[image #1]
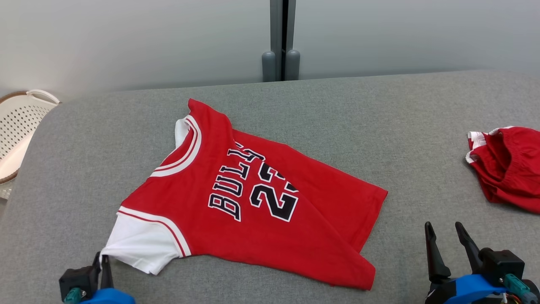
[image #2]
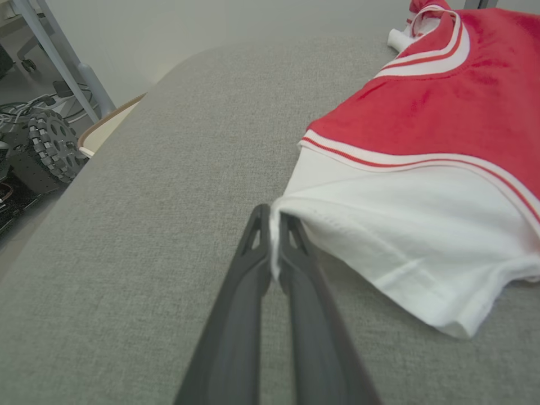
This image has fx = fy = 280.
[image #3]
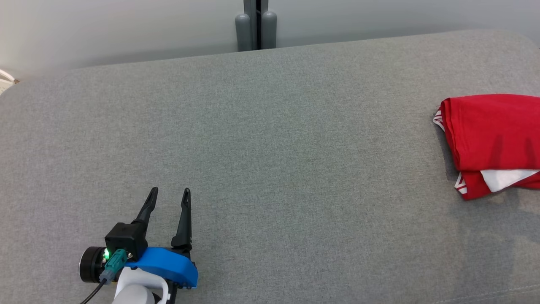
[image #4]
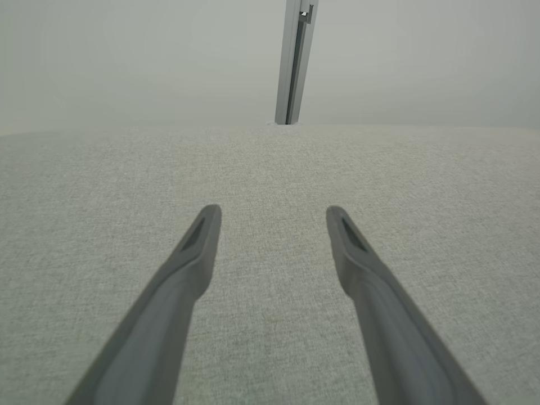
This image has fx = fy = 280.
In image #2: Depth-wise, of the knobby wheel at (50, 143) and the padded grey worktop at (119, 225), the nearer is the padded grey worktop.
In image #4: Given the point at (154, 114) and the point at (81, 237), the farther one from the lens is the point at (154, 114).
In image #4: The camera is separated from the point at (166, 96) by 63 cm.
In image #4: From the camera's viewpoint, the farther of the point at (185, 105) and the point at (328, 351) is the point at (185, 105).
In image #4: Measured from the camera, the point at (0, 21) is 49 cm away.
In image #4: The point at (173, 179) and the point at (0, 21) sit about 56 cm from each other.
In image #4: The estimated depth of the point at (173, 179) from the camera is 27 cm.
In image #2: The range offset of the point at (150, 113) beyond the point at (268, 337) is 17 cm.
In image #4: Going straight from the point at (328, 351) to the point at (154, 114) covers 65 cm.
